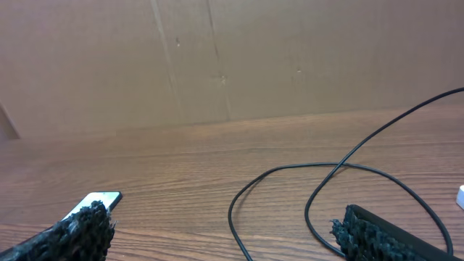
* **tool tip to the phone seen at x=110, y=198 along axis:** 25.8cm
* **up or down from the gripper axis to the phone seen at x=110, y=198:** down
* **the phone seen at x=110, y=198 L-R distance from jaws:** left 21.6cm
